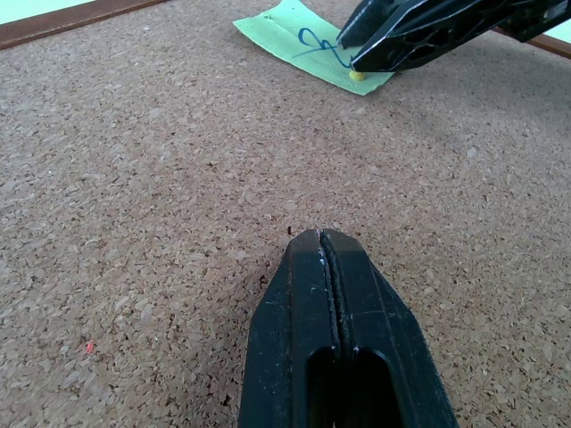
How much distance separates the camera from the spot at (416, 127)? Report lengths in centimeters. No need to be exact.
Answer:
15
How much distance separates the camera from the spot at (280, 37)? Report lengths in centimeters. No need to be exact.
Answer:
19
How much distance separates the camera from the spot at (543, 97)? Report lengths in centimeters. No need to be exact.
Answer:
18
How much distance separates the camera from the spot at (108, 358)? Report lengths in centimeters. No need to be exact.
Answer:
8
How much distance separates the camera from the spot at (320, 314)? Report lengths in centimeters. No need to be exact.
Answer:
6
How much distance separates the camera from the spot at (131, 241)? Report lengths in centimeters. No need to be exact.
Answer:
10
